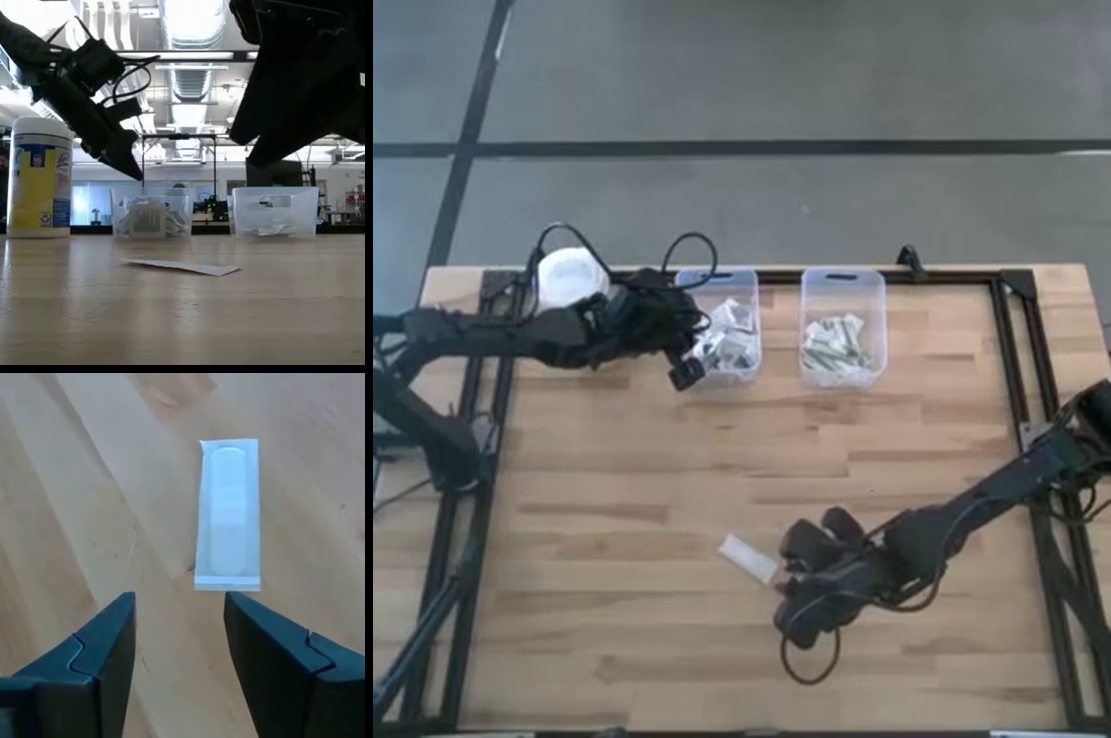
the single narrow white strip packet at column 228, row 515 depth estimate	18.8 cm
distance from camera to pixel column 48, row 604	19.9 cm
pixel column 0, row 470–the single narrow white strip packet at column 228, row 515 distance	17.0 cm
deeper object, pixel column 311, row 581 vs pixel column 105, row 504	Pixel column 105, row 504
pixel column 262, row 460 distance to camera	19.2 cm
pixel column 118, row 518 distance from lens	20.2 cm
